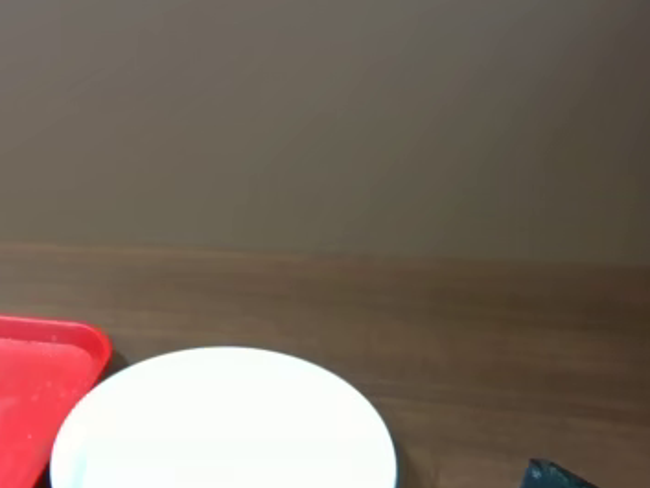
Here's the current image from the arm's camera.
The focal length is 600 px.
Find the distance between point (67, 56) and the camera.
21.5 inches.
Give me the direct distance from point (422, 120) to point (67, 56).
13.5 inches.
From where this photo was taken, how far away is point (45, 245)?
24.0 inches.
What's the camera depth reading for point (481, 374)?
17.6 inches.
